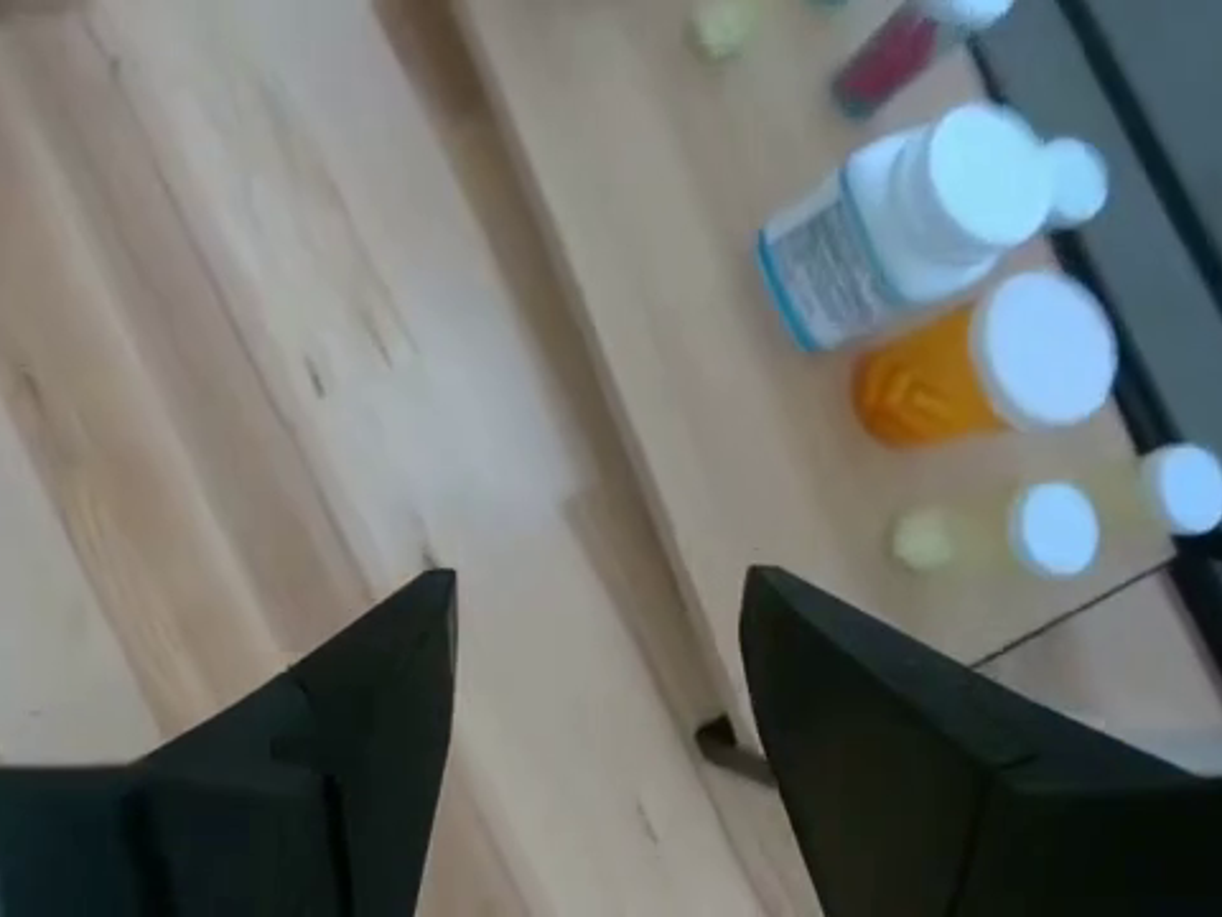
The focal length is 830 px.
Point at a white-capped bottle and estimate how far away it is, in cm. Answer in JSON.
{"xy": [930, 205], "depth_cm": 21.5}
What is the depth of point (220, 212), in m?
0.293
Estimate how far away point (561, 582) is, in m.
0.305
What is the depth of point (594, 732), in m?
0.300
